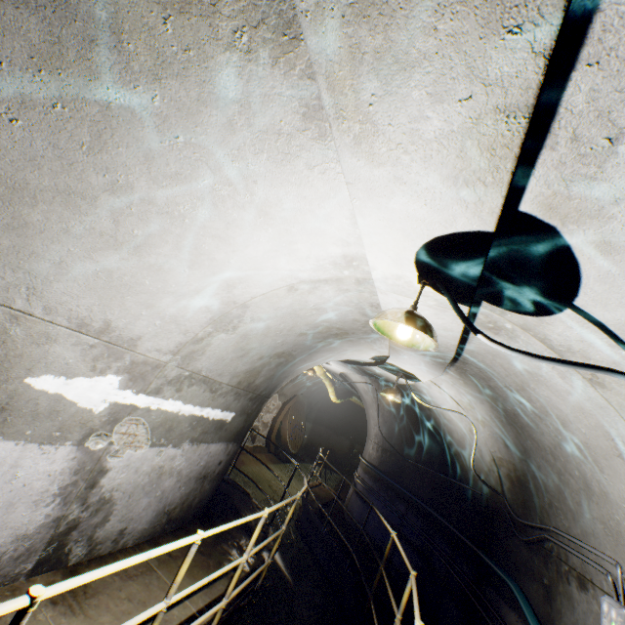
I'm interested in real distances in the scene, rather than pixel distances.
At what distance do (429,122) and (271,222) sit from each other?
1390mm

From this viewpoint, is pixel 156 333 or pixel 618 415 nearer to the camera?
pixel 618 415

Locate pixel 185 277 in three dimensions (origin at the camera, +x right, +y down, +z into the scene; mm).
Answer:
(-1113, -303, 2729)

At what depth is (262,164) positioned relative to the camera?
6.28ft

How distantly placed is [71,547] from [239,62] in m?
4.48

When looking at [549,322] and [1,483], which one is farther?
[1,483]

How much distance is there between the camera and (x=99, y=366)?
109 inches

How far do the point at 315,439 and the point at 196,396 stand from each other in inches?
657

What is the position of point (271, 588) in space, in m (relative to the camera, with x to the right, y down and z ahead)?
(-0.80, 5.42, 6.14)

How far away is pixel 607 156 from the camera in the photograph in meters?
1.11

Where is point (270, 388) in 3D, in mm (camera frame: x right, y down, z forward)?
(-738, 1345, 5555)

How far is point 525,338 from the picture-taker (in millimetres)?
2463

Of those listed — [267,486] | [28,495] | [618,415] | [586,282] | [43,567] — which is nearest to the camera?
[586,282]

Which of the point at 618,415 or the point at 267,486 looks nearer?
the point at 618,415

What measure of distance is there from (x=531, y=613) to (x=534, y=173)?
4810mm

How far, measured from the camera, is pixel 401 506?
7578mm

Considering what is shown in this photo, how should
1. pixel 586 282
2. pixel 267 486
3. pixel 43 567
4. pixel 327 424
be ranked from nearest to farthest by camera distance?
pixel 586 282
pixel 43 567
pixel 267 486
pixel 327 424

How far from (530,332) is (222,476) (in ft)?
17.3

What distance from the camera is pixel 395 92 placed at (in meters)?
1.19

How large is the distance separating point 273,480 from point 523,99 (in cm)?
1403

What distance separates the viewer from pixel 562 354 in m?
2.20

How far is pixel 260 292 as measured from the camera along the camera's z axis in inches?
129

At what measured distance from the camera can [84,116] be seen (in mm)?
1566
